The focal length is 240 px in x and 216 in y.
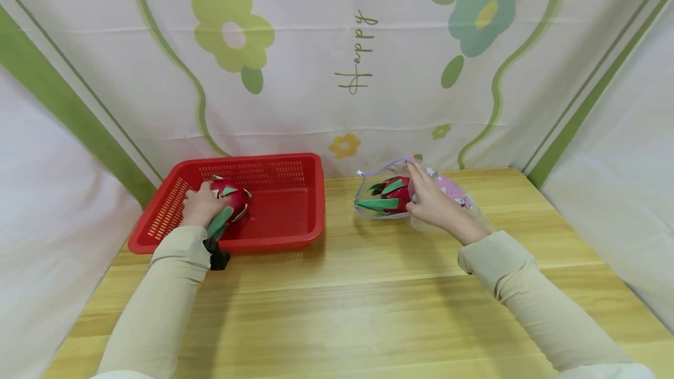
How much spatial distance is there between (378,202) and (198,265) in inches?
13.20

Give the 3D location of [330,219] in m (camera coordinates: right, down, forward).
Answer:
(-0.016, 0.078, 0.586)

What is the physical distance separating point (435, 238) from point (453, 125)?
295 millimetres

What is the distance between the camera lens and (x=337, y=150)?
603 millimetres

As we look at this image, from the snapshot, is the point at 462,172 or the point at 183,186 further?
the point at 462,172

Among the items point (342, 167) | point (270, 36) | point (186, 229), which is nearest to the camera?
point (186, 229)

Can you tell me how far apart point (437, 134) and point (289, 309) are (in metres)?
0.531

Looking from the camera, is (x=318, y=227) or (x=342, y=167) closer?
(x=318, y=227)

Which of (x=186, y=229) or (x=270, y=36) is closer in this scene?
(x=186, y=229)

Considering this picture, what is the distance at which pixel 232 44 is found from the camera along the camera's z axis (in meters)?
0.395

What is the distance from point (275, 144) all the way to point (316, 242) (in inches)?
10.49

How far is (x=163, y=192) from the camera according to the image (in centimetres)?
51.4

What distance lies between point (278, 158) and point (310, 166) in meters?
0.078

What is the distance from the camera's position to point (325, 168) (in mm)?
676

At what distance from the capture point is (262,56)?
0.416 meters

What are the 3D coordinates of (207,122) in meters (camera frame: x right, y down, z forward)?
(-0.278, -0.161, 0.523)

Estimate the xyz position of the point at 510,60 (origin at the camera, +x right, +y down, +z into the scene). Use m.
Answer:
(0.332, -0.275, 0.468)

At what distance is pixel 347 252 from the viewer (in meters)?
0.516

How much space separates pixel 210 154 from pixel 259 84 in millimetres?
240

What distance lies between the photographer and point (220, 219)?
0.501 meters

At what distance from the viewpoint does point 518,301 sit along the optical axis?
289mm

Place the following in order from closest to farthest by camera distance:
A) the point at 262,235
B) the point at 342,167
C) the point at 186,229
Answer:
the point at 186,229
the point at 262,235
the point at 342,167

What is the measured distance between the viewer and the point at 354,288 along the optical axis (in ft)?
1.512
